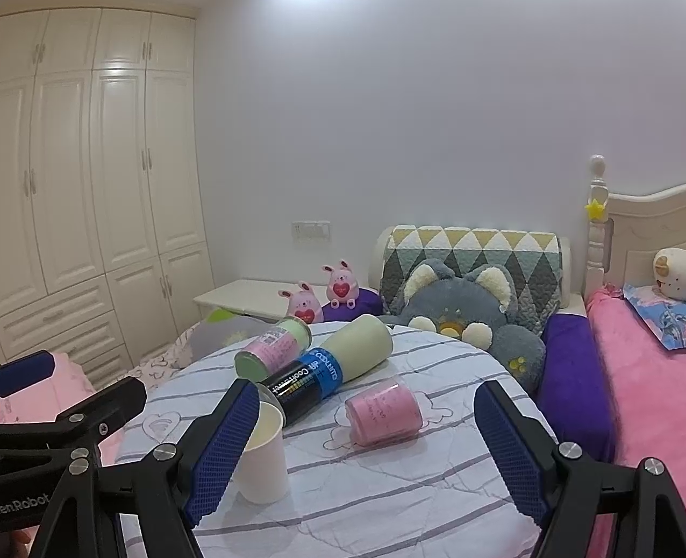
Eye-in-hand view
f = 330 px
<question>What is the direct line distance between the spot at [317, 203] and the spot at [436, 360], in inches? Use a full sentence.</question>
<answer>A string stretched from the spot at [317, 203] to the spot at [436, 360] would measure 48.5 inches.</answer>
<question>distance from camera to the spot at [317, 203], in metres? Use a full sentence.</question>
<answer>The estimated depth of the spot at [317, 203] from the camera is 1.584 metres.</answer>
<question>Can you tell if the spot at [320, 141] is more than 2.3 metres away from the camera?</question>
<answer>no</answer>
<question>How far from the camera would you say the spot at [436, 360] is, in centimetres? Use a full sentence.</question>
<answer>The z-distance from the camera to the spot at [436, 360] is 48.7 centimetres.</answer>
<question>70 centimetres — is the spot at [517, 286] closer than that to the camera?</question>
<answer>no</answer>
